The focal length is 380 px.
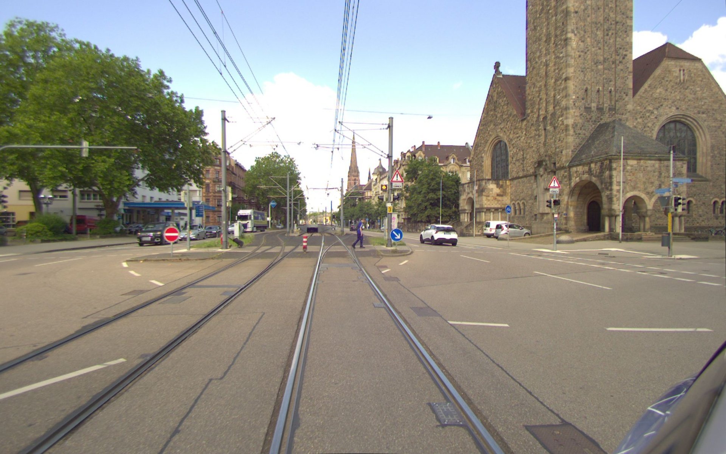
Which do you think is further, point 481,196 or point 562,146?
point 481,196

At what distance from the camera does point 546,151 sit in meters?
39.3

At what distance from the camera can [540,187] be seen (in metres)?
39.5

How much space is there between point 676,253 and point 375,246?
16290 millimetres

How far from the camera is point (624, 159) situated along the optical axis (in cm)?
3044

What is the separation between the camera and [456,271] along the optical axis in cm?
1164

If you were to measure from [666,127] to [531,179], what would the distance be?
570 inches

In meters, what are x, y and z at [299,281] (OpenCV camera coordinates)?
(-1.47, 1.42, 9.37)

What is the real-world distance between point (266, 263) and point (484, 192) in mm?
37419

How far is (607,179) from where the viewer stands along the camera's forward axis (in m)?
31.1

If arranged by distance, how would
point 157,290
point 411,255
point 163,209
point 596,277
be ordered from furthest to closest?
1. point 163,209
2. point 411,255
3. point 596,277
4. point 157,290

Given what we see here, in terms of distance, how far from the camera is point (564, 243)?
2857 centimetres

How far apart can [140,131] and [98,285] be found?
44.6 metres

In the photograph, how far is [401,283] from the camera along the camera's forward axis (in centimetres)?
925

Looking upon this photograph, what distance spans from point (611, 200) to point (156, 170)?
148ft

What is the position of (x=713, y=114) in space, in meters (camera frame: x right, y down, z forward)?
(37.59, -11.05, 39.71)

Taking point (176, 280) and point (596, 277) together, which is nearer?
point (176, 280)

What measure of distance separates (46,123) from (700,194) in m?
64.8

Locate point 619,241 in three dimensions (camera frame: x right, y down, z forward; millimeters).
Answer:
(19699, 1341, 28246)

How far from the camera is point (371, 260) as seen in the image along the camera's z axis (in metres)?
14.6

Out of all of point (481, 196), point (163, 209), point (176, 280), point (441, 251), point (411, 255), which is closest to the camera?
point (176, 280)

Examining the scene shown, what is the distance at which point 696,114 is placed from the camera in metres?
39.6

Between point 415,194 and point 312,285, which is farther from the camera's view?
point 415,194
